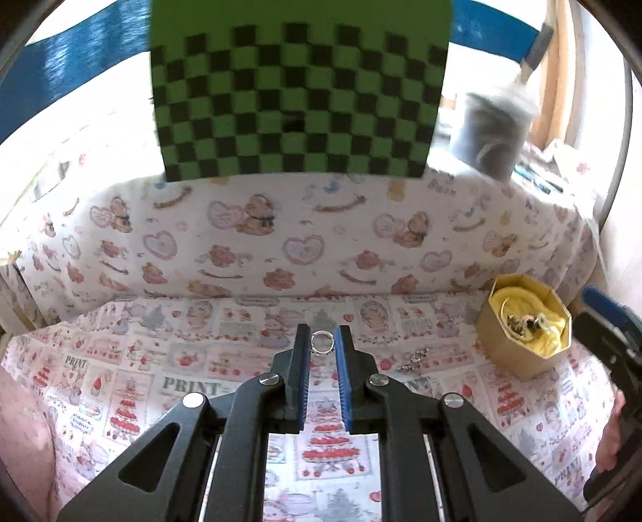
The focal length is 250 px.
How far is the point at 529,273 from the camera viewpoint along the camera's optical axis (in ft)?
0.861

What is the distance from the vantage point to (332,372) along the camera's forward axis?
193 mm

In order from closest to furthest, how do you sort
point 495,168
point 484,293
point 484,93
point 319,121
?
point 319,121
point 484,93
point 495,168
point 484,293

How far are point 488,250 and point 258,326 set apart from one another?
256 mm

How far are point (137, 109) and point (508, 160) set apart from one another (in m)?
0.411

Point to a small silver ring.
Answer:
[321, 343]

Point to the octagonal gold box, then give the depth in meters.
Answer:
(518, 353), 0.166 meters

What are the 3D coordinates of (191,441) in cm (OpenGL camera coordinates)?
(-3.4, -4.6, -4.7)

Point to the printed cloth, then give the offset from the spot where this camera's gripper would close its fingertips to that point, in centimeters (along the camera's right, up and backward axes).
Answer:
(169, 353), offset (-13.6, -4.3, -5.4)

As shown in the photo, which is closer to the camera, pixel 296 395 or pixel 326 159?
pixel 296 395

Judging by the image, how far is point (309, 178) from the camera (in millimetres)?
166

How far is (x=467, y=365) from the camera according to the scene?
0.194m

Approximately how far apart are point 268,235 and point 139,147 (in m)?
0.210

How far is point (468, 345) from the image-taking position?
21.3 cm

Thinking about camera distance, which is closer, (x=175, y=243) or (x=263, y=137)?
(x=263, y=137)

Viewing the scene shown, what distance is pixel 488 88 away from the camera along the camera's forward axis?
0.436ft

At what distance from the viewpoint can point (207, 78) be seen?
9.2 centimetres

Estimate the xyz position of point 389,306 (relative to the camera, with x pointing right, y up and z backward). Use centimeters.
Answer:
(7.2, -3.9, -24.8)

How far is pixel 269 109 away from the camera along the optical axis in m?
0.111

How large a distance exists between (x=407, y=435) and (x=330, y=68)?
155 millimetres
